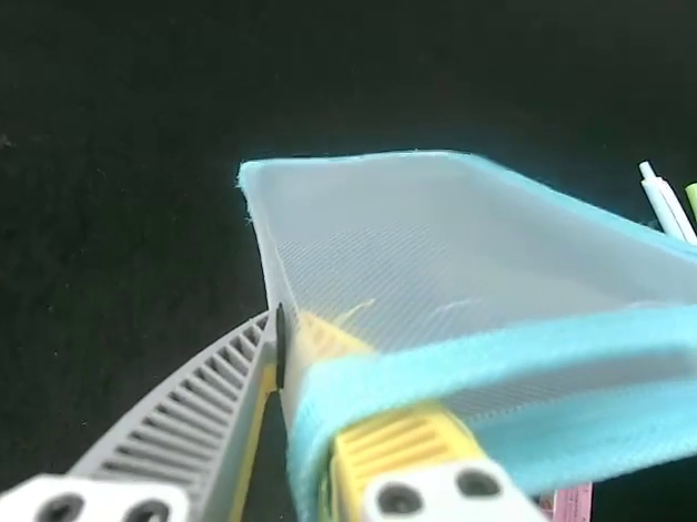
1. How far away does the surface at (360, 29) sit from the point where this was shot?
35.9 centimeters
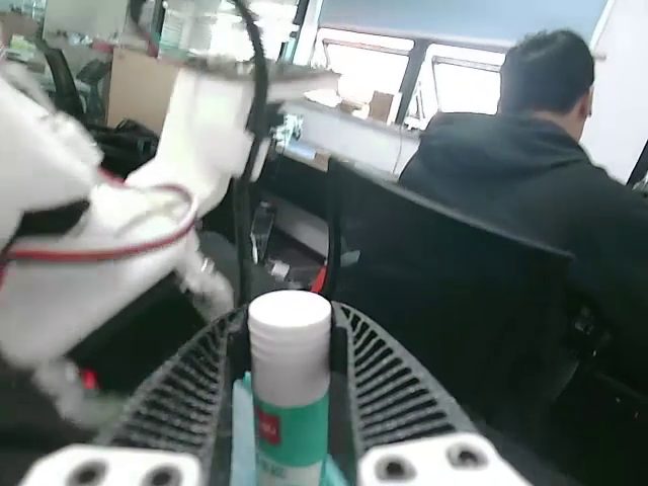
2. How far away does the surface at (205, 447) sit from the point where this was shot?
8.0 centimeters
